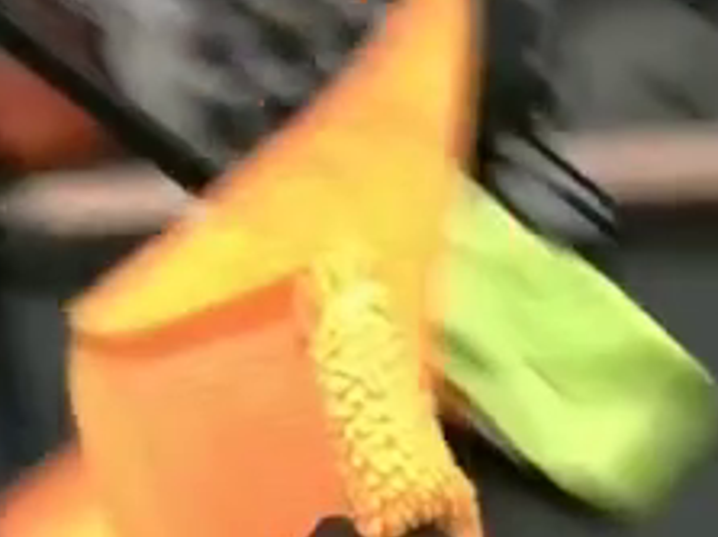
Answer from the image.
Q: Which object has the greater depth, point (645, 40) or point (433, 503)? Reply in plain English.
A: Seen from the camera, of point (645, 40) and point (433, 503) the further one is point (645, 40).
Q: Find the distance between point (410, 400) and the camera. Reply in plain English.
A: The camera sees point (410, 400) at a depth of 115 mm.
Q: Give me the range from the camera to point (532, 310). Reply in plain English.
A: The distance between the lens and point (532, 310) is 586 mm.
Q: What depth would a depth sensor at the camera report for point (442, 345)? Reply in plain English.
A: Point (442, 345) has a depth from the camera of 544 mm.
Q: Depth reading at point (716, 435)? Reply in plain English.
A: Looking through the camera, point (716, 435) is about 525 mm away.
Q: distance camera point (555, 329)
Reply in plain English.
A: Point (555, 329) sits 577 mm from the camera.
